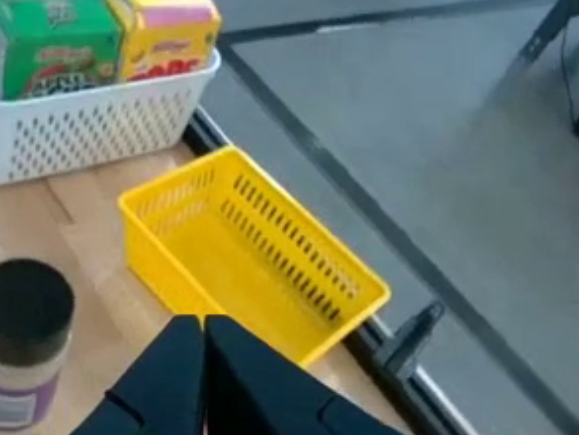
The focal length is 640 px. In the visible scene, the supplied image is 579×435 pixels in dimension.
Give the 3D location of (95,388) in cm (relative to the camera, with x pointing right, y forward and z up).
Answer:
(-11.3, 36.3, -10.0)

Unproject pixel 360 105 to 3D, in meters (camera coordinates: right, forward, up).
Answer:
(0.225, 2.287, 0.374)

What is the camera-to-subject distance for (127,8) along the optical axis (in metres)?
0.41

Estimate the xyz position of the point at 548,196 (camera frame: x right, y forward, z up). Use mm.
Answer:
(813, 2301, 63)

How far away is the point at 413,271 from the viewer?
1825 millimetres

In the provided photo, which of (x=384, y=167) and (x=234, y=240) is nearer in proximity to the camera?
(x=234, y=240)

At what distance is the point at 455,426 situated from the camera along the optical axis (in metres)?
0.43

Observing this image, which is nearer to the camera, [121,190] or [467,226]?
[121,190]

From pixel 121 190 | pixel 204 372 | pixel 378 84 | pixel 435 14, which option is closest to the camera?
pixel 204 372

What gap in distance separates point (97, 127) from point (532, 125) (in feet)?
7.79

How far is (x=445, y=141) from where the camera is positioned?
2312 millimetres

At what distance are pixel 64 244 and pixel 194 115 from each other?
6.65 inches

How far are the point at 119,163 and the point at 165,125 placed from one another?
0.05 m

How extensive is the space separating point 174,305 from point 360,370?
0.13 m

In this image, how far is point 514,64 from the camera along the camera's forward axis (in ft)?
9.40

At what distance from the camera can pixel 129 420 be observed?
67 mm

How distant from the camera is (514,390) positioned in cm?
167.6

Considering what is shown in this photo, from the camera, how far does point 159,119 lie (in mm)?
471

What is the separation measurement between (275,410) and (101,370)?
0.33 metres

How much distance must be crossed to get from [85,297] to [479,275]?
1.65m

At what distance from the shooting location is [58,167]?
0.44 meters

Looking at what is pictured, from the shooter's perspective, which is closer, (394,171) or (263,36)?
(394,171)

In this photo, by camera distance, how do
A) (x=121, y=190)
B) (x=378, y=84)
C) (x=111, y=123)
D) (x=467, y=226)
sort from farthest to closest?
(x=378, y=84) → (x=467, y=226) → (x=121, y=190) → (x=111, y=123)
